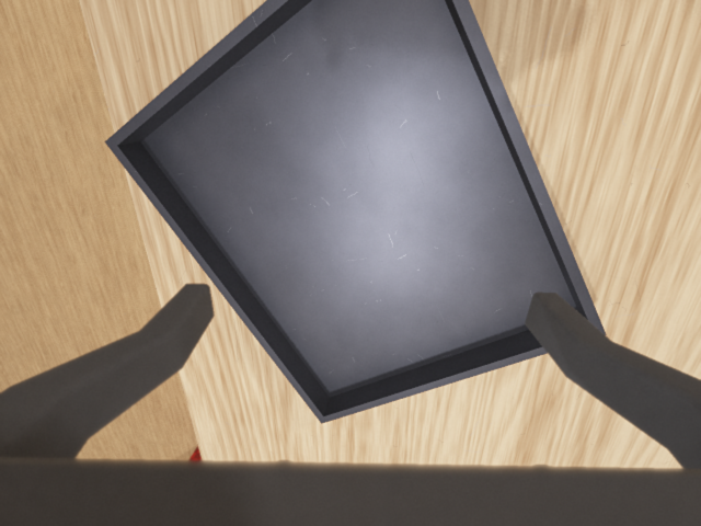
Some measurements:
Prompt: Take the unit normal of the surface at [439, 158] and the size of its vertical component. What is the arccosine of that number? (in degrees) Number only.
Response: 0

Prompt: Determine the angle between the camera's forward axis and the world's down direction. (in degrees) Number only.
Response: 26

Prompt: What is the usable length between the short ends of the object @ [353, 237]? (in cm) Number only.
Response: 31.2

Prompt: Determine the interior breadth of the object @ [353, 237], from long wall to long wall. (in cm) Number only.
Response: 26.0

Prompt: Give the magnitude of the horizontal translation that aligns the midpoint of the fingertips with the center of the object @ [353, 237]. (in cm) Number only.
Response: 5.0

